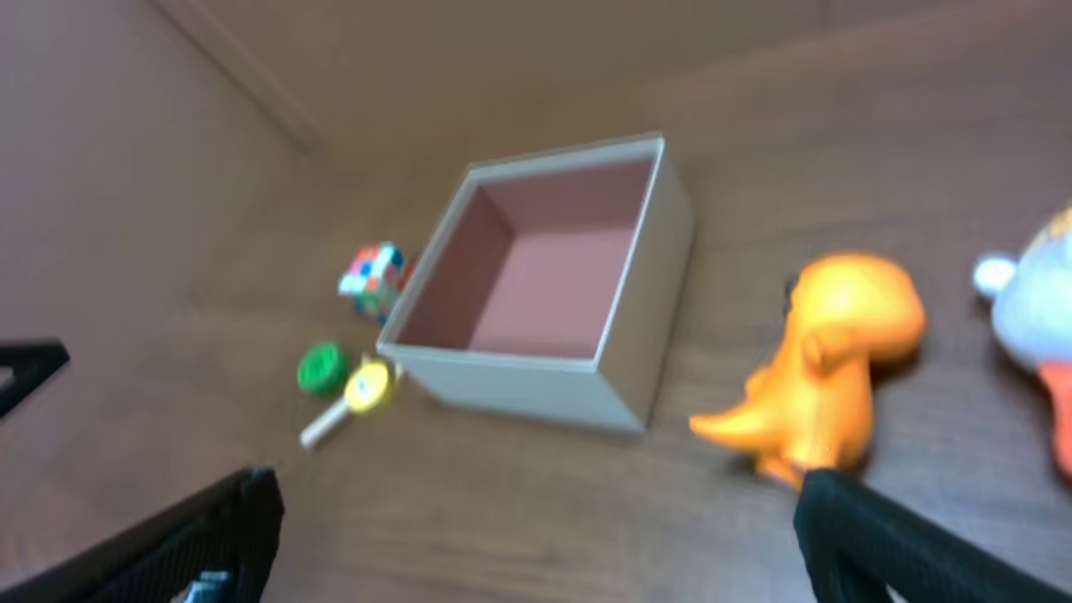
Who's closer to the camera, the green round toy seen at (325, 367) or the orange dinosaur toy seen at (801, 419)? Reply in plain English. I'd say the orange dinosaur toy.
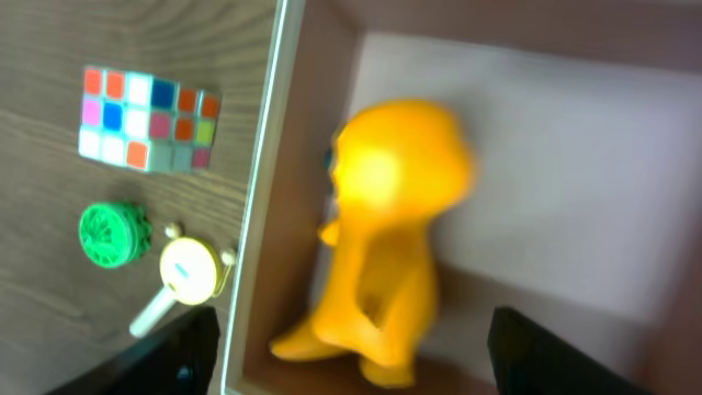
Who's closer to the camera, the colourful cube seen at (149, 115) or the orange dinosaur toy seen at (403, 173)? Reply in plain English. I'd say the orange dinosaur toy.
